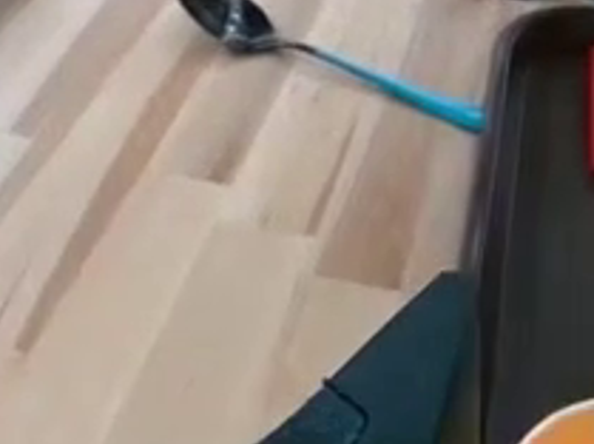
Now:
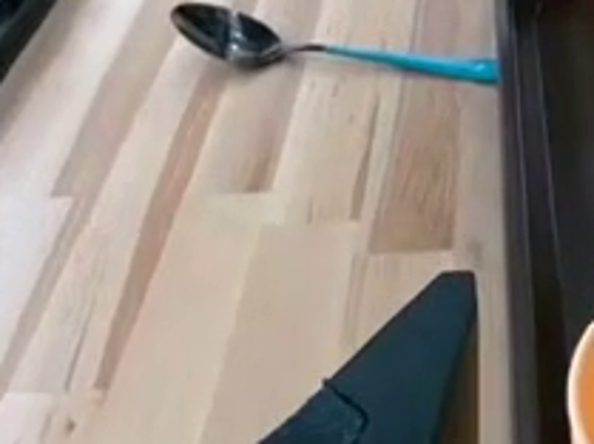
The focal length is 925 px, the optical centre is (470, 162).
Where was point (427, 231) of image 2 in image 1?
[377, 267]
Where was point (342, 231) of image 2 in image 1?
[294, 245]
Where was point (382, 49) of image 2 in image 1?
[372, 67]
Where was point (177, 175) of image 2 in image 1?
[143, 144]
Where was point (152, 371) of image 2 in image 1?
[76, 343]
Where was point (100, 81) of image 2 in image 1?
[85, 24]
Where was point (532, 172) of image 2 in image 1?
[492, 234]
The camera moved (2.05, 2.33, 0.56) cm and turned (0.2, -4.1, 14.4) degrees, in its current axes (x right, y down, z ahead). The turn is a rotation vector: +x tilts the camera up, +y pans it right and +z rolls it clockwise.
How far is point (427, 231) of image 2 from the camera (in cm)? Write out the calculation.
Same point in image 1: (377, 267)
Lens distortion: small
Without the rotation = (377, 267) rotated by (-0.2, 4.1, -14.4) degrees = (472, 281)
Disparity in y = 281 − 231 = 50 px
Pixels from centre = 281 − 162 = 119 px
Depth = (focal length × move down − pixels from centre × move ahead) ÷ disparity = (925 × 2.33 − 119 × 0.56) ÷ 50 = (2155.25 − 66.64) ÷ 50 = 2088.61 ÷ 50 = 41.8 cm
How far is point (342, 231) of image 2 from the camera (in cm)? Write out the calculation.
Same point in image 1: (294, 245)
Lens distortion: small
Without the rotation = (294, 245) rotated by (-0.2, 4.1, -14.4) degrees = (387, 280)
Disparity in y = 280 − 231 = 49 px
Pixels from centre = 280 − 162 = 118 px
Depth = (focal length × move down − pixels from centre × move ahead) ÷ disparity = (925 × 2.33 − 118 × 0.56) ÷ 49 = (2155.25 − 66.08) ÷ 49 = 2089.17 ÷ 49 = 42.6 cm
